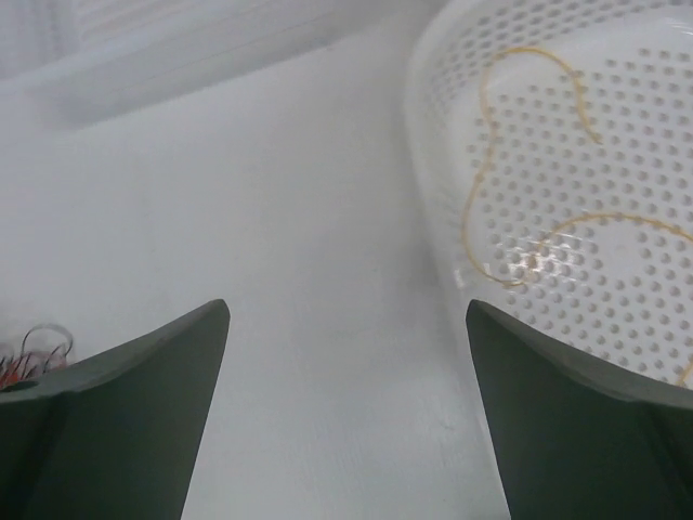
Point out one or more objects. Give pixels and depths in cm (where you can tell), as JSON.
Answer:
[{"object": "perforated tray", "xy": [606, 142], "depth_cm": 30.2}, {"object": "single yellow cable", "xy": [466, 218]}]

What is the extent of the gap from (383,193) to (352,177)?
0.031m

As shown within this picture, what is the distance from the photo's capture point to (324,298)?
0.368m

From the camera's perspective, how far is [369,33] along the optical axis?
1.163 ft

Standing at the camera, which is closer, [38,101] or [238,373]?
[238,373]

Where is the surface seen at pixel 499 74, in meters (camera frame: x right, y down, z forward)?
(0.115, -0.141, 0.313)

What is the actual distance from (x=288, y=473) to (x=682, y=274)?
0.355m

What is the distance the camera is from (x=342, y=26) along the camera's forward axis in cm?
35.2

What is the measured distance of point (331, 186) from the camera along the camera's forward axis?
1.197 feet

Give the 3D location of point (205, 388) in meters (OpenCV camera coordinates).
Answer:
(-0.043, 0.038, 0.127)

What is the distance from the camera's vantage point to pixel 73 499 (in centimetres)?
7.0

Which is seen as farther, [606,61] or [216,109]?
[216,109]

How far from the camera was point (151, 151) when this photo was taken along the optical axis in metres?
0.414

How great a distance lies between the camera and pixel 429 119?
1.019ft

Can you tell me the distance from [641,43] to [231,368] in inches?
16.57

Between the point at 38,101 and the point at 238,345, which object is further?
the point at 38,101

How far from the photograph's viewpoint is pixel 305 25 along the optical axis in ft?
1.074

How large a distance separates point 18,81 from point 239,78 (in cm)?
17.1
